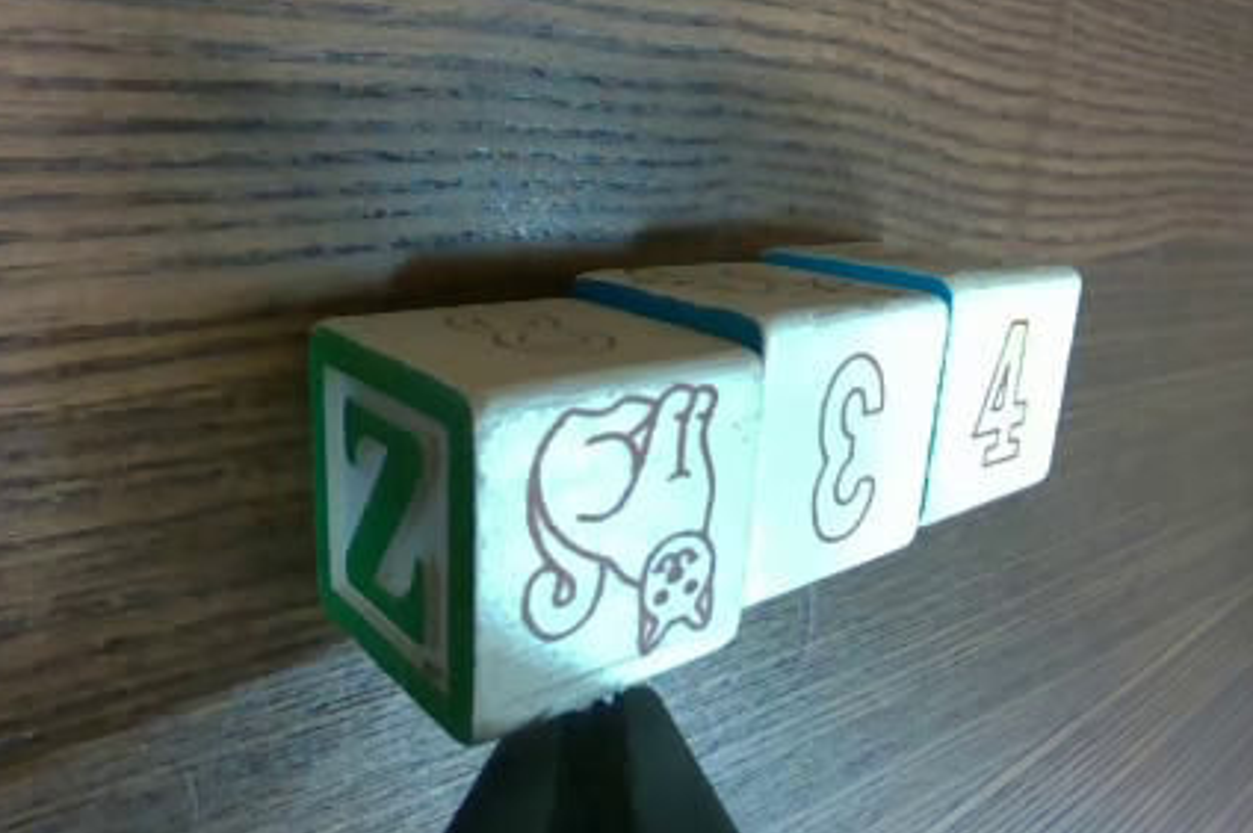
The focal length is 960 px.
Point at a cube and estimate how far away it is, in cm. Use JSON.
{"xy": [530, 426], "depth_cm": 7.0}
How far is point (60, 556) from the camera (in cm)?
8.1
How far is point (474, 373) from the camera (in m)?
0.07
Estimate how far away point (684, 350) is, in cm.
8.3
